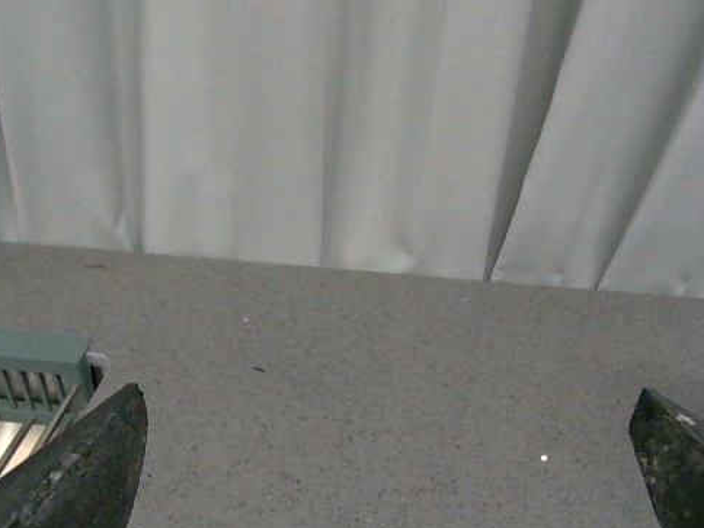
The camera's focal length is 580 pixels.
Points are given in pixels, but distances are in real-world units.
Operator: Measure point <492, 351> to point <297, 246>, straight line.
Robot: around 0.241 m
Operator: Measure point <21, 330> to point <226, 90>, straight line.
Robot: around 0.294 m
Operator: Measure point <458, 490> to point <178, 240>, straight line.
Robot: around 0.417 m
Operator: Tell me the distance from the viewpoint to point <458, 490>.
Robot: around 0.414 m
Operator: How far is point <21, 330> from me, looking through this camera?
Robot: around 0.505 m
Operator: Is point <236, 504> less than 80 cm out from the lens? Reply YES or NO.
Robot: YES
